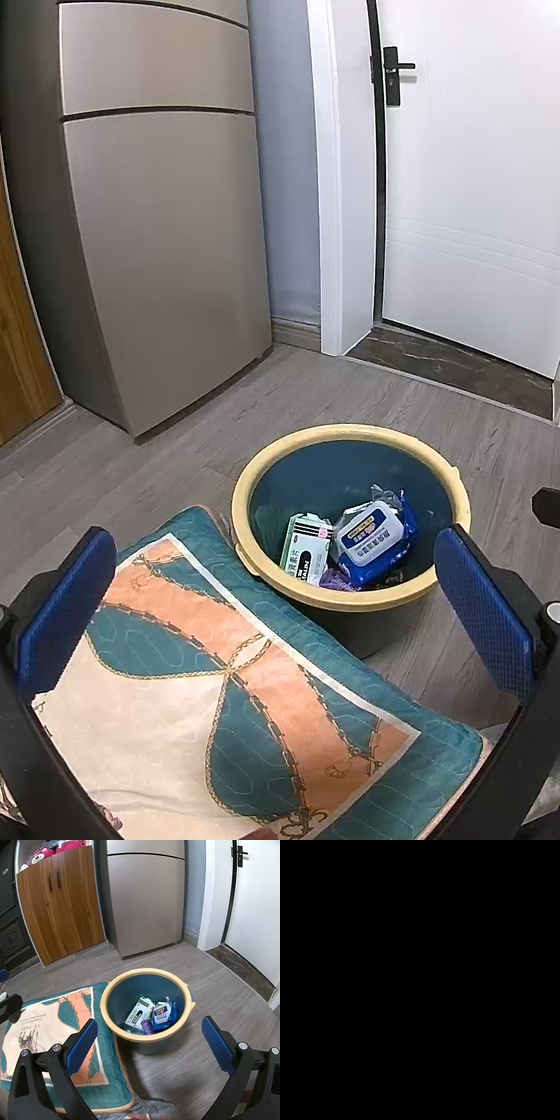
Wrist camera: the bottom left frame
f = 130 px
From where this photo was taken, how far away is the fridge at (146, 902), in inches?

29.9 in.

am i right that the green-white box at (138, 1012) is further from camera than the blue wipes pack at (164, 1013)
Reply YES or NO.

YES.

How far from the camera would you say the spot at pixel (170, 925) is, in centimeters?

95.0 cm.

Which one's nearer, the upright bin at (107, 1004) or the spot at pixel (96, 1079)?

The spot at pixel (96, 1079).

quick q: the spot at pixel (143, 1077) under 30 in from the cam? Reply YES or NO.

YES.

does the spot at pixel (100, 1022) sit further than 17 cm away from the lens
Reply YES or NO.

YES.

